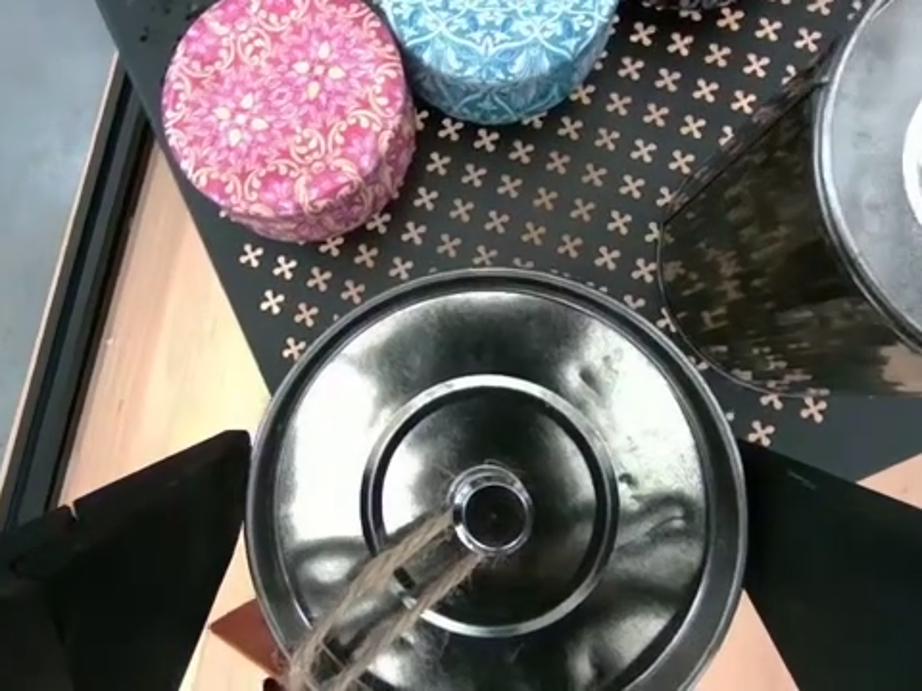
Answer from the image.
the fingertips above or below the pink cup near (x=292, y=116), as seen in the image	Below.
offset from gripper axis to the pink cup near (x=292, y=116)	Left 4.1 cm, then up 5.8 cm.
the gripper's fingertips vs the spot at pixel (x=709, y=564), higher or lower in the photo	Higher.
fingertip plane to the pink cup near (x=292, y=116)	6.5 cm.
